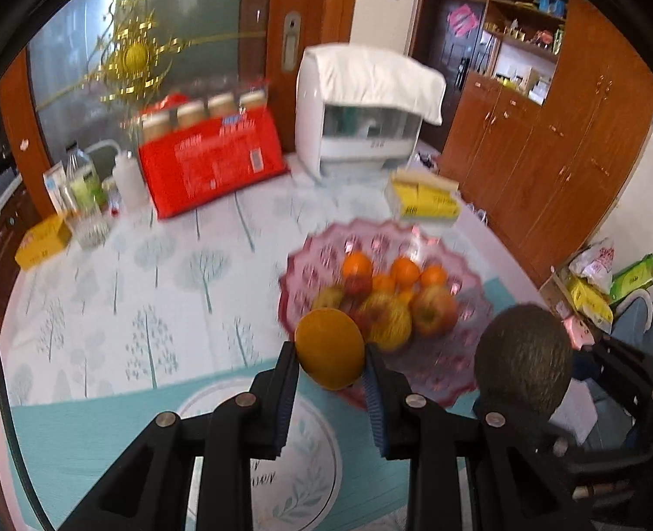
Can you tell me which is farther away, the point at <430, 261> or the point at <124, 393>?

That's the point at <430, 261>.

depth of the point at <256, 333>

Approximately 329 mm.

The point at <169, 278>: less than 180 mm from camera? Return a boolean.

false

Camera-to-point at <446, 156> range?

The camera is 2031 mm from the point at <446, 156>.

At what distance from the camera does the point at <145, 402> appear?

About 242 mm from the camera.

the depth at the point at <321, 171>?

Its depth is about 533 mm.

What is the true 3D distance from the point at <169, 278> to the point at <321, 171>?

Just about 360 mm.

